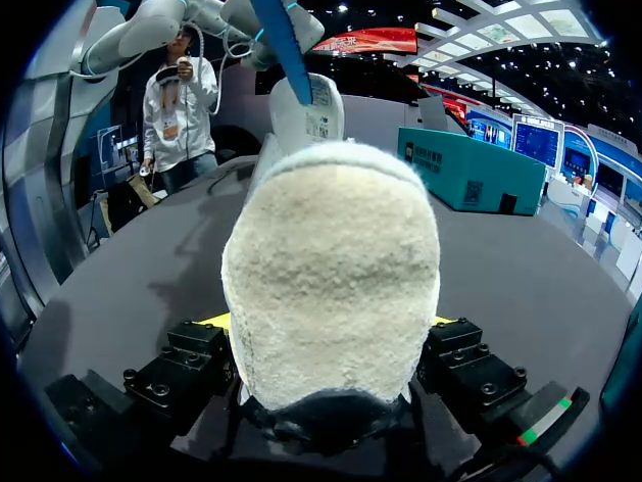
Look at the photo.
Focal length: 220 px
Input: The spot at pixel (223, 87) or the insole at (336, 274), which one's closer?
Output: the insole at (336, 274)
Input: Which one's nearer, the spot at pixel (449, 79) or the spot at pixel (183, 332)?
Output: the spot at pixel (183, 332)
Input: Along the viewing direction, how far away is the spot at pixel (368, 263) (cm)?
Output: 5.3 cm
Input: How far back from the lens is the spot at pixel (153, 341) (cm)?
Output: 11.6 cm
